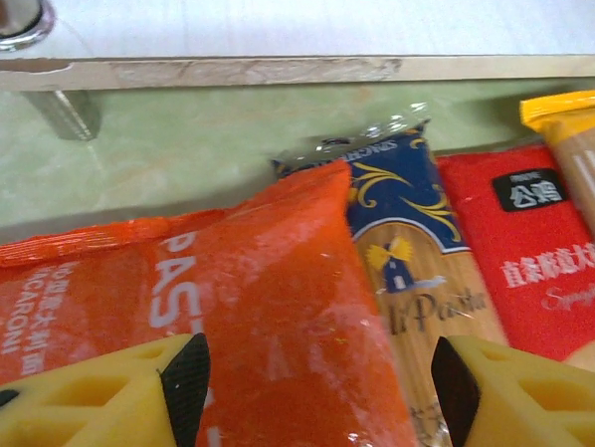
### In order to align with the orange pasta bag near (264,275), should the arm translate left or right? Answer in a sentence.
I'm going with left.

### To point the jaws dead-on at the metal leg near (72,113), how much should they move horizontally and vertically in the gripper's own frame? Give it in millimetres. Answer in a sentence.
The gripper should go 121 millimeters left and 21 millimeters up.

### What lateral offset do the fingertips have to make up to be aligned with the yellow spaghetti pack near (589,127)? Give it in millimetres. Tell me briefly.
135 millimeters right.

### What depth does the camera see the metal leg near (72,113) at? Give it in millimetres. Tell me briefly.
Depth: 185 millimeters.

